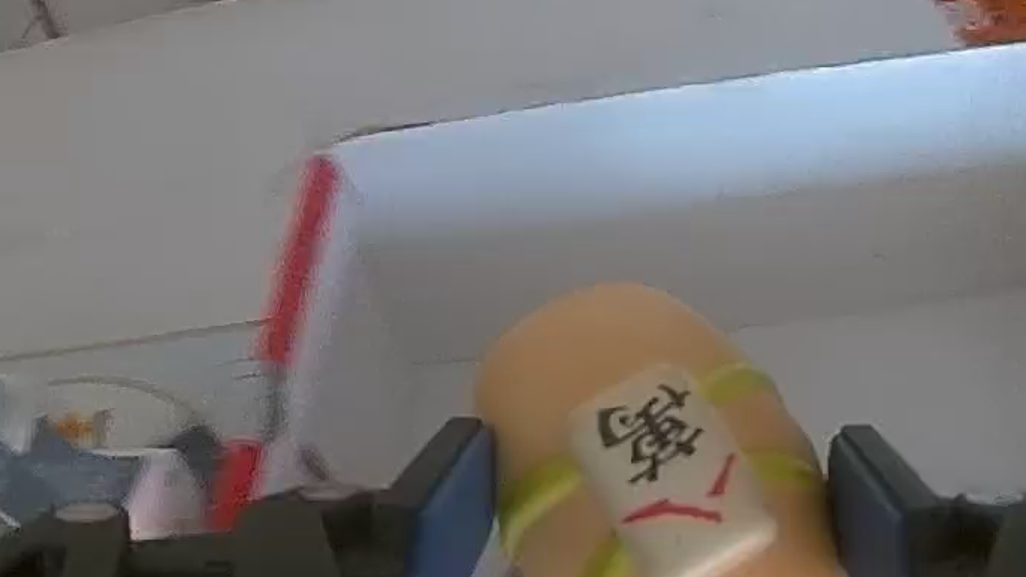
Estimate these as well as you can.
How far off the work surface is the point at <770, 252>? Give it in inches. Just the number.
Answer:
1.6
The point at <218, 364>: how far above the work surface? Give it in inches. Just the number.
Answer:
0.0
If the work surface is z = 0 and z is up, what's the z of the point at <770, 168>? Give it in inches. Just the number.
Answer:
3.0
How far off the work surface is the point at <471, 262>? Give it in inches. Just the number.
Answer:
2.2
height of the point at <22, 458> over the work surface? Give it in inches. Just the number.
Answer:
2.4
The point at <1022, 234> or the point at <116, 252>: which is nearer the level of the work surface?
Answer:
point at <116, 252>
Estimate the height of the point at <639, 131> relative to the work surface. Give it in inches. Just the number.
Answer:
3.9
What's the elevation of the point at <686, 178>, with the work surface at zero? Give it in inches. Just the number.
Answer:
3.1
